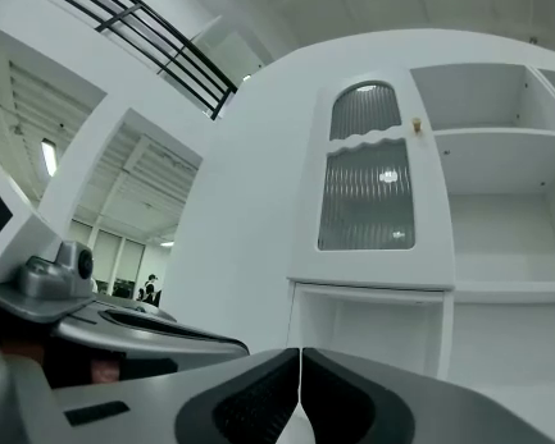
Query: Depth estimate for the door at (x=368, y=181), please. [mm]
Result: 361 millimetres
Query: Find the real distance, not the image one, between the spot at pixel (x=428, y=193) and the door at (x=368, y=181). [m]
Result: 0.119 metres
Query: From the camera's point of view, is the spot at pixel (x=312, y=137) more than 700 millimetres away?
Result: no
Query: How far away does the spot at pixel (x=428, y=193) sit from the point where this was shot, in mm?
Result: 269 millimetres
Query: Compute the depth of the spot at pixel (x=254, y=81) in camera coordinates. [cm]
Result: 209.1 centimetres
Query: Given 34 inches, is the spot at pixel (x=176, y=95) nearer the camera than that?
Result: no
